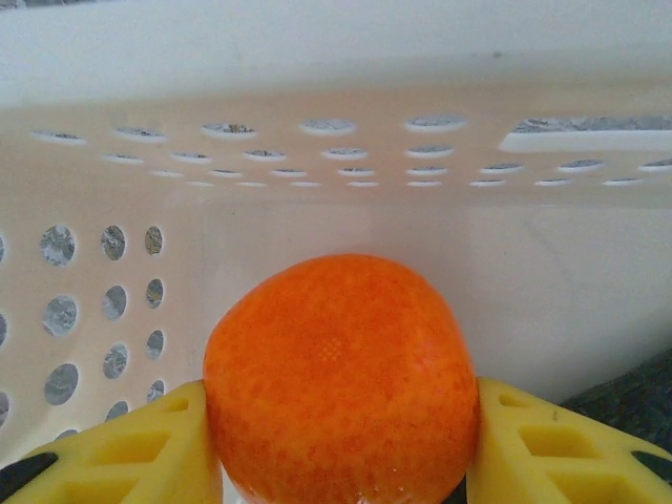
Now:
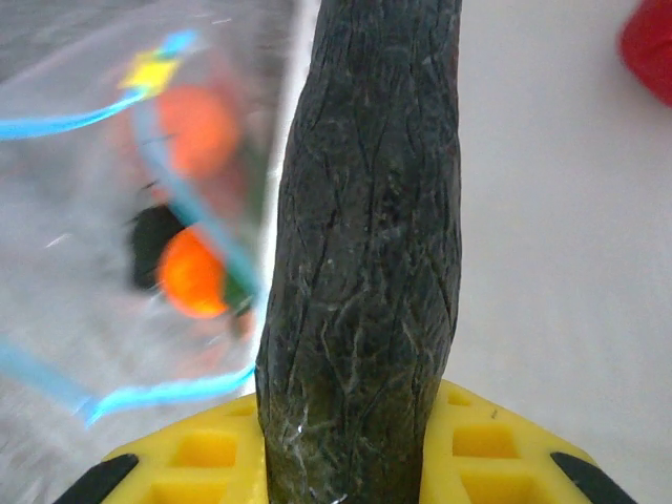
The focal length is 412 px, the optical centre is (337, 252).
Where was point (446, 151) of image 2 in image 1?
moved
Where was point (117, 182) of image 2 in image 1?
out of view
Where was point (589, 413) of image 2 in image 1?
out of view
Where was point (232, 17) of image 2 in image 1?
out of view
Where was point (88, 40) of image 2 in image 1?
out of view
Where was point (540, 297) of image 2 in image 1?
out of view
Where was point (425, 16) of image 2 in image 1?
moved
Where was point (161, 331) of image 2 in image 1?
out of view
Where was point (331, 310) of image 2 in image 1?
moved
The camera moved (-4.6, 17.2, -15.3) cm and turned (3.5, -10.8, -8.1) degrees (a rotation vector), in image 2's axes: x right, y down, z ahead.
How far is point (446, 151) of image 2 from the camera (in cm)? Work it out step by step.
In image 1: it moved, so can't triangulate
Depth ≈ 6.1 cm
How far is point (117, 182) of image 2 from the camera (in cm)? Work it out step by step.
In image 1: out of view, so can't triangulate
Depth ≈ 38.2 cm
